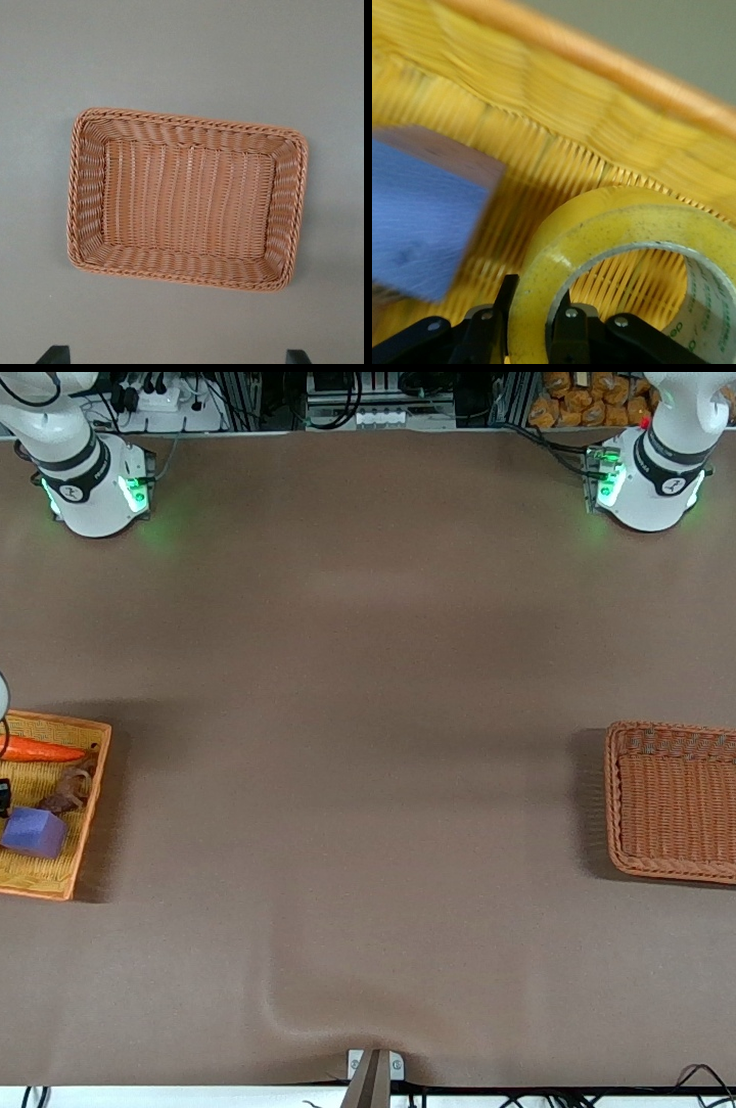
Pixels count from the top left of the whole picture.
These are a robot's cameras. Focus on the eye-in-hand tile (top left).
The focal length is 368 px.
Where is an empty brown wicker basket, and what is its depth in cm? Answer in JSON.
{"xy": [190, 122], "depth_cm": 52.6}
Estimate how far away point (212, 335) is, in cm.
62.6
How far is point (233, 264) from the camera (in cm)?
59.4
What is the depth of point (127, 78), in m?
0.57
